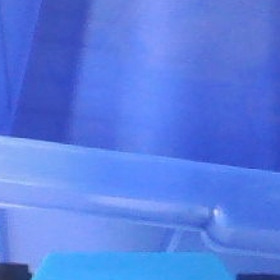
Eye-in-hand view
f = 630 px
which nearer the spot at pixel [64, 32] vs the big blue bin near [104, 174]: the big blue bin near [104, 174]
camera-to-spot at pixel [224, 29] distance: 45.7 cm
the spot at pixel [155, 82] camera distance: 42.3 cm
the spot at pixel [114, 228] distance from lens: 21.4 cm
